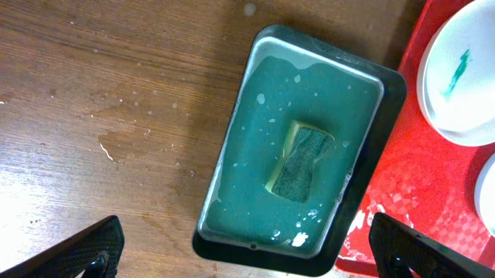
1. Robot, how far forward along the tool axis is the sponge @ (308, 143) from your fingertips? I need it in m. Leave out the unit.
0.198
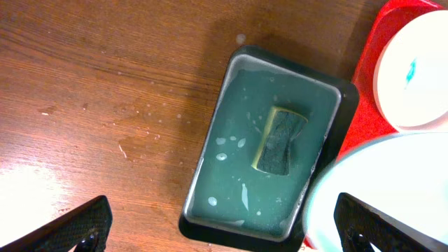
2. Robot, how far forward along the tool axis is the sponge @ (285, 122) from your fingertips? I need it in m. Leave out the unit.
0.228
